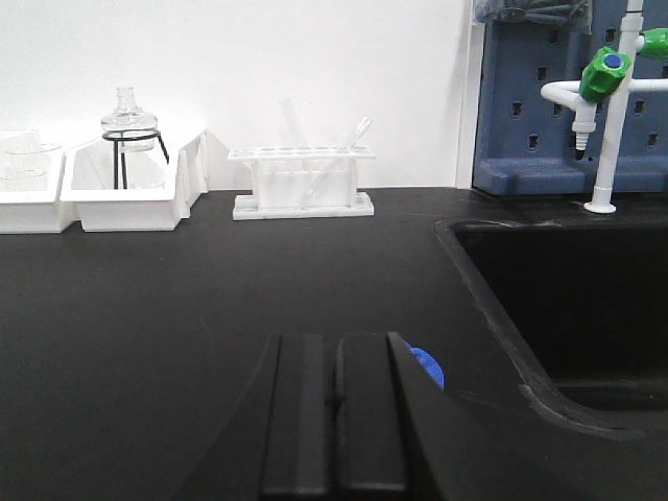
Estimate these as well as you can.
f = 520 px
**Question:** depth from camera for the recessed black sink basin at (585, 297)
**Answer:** 77.7 centimeters, roughly.

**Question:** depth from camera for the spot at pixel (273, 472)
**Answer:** 7.1 centimeters, roughly.

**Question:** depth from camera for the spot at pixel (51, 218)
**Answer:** 72.8 centimeters, roughly.

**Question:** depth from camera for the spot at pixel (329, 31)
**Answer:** 85.4 centimeters, roughly.

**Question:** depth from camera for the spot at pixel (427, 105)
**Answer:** 91.1 centimeters, roughly.

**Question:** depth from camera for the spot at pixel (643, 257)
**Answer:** 76.0 centimeters, roughly.

